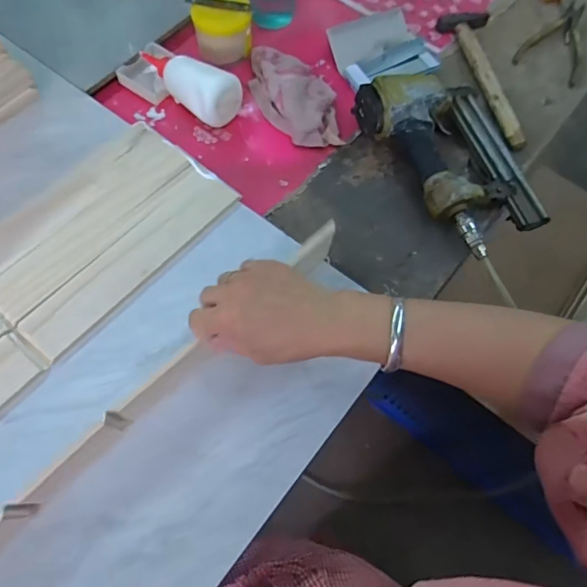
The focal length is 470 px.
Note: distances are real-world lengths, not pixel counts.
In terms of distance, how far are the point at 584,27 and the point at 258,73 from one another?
1.637 ft

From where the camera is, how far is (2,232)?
0.51m

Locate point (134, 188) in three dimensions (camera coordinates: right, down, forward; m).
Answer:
(-0.186, -0.122, 0.545)

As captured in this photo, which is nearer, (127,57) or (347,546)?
(127,57)

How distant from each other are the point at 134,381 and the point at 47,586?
0.597 ft

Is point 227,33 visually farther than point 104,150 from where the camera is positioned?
Yes

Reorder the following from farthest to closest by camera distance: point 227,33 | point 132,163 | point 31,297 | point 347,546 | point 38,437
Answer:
point 347,546
point 227,33
point 132,163
point 31,297
point 38,437

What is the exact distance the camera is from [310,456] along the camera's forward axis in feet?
1.42

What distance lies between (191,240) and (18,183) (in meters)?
0.22

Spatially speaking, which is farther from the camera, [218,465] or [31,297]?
[31,297]

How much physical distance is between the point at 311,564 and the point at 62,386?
30.7cm

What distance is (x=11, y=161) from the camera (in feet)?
1.82

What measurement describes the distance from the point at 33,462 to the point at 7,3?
64.9 centimetres

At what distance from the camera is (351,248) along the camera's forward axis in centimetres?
55.2

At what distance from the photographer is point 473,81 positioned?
2.214 ft

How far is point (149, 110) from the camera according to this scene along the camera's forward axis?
63.5 centimetres

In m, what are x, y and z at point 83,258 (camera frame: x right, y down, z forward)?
(-0.229, -0.038, 0.506)

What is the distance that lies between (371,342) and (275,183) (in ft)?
1.00

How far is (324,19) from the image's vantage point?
717 millimetres

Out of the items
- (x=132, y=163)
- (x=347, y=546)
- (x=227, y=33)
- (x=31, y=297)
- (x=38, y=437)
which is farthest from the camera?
(x=347, y=546)

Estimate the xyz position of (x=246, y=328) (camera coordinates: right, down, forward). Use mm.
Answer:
(-38, 29, 374)

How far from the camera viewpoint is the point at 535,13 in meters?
0.73

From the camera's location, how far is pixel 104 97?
2.094ft
